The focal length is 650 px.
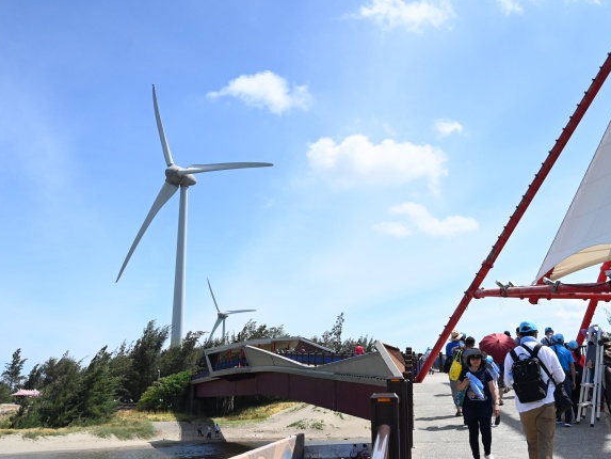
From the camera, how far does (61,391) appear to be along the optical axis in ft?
147

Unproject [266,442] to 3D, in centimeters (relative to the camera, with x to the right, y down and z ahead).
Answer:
(-189, 1063, 3349)

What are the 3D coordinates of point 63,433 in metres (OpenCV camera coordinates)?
(-13.33, 11.33, 38.38)

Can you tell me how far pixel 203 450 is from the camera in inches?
1338

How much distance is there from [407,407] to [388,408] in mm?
3888

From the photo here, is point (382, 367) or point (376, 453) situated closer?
point (376, 453)

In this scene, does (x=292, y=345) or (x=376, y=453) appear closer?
(x=376, y=453)

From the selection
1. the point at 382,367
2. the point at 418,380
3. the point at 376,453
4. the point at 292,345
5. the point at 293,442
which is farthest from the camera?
the point at 292,345

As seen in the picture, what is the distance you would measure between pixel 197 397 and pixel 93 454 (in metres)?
13.0

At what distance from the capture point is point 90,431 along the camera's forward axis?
128 feet

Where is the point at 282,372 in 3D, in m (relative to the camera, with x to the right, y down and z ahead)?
(-1.05, 6.80, 31.83)

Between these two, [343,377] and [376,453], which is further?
[343,377]

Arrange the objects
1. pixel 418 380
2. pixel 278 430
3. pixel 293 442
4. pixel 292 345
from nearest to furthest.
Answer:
pixel 293 442 < pixel 418 380 < pixel 278 430 < pixel 292 345

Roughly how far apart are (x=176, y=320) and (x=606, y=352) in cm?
5293

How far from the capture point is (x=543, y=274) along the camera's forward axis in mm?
23696

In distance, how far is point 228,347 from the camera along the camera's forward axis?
44.3m

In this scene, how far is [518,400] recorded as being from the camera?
7350 mm

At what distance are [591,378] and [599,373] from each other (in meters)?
0.95

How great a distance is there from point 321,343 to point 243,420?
2413 centimetres

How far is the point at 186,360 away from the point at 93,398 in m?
13.2

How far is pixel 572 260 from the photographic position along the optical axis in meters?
26.0

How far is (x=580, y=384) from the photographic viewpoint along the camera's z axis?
14.2 m

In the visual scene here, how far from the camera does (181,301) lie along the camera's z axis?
58520 mm
